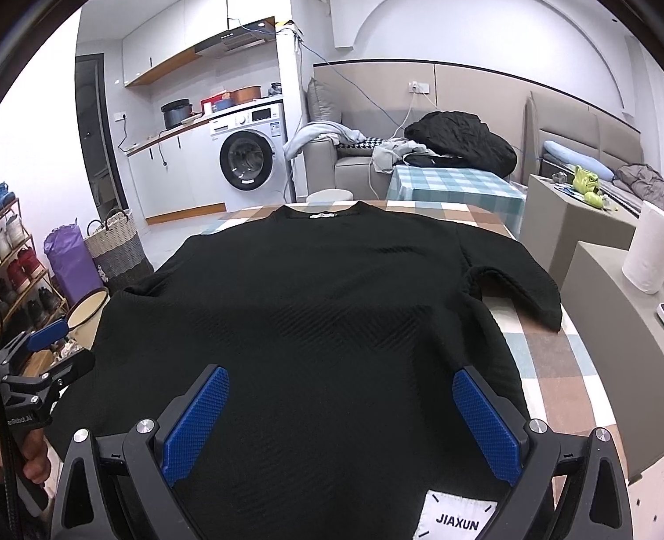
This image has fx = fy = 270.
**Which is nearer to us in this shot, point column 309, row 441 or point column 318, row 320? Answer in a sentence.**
Of the two, point column 309, row 441 and point column 318, row 320, the one nearest the camera is point column 309, row 441.

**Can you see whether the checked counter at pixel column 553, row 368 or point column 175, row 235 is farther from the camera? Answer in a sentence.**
Of the checked counter at pixel column 553, row 368 and point column 175, row 235, the one sitting further away is point column 175, row 235.

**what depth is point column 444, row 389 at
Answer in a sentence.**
Point column 444, row 389 is at a depth of 202 mm.

